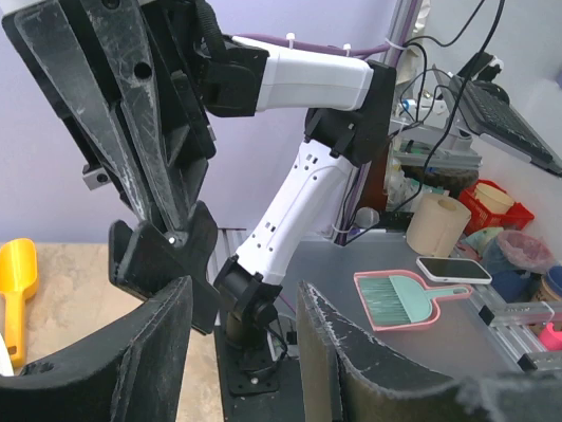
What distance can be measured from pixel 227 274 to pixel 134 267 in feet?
1.495

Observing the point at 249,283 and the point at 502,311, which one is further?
the point at 502,311

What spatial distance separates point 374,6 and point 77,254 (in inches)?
26.66

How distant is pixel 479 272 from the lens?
88.9 cm

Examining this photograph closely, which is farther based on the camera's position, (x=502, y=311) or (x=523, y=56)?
(x=523, y=56)

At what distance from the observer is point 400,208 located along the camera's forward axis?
39.96 inches

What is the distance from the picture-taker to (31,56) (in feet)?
0.606

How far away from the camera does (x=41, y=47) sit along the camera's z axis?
17.7 centimetres

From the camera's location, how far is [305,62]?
0.398 metres

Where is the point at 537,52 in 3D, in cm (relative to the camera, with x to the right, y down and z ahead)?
(153.2, -94.7, 252.5)

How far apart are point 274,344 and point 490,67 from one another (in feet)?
3.633

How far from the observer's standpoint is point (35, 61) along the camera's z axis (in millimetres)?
186

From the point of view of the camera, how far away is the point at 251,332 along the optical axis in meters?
0.596

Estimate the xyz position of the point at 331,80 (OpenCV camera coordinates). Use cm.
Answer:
(5.2, -13.6, 43.8)

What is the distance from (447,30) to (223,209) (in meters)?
1.872

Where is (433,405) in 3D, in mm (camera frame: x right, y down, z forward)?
(15, 19, 39)

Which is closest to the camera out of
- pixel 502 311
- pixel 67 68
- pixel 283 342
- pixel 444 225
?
pixel 67 68

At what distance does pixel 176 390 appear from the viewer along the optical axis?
0.386 feet

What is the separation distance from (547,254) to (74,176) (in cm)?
216.0

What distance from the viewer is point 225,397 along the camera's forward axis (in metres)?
0.555

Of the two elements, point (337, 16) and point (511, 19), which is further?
point (511, 19)

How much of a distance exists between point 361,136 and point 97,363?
1.591ft

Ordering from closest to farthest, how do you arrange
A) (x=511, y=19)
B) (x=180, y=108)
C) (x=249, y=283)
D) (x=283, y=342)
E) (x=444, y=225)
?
(x=180, y=108), (x=249, y=283), (x=283, y=342), (x=444, y=225), (x=511, y=19)
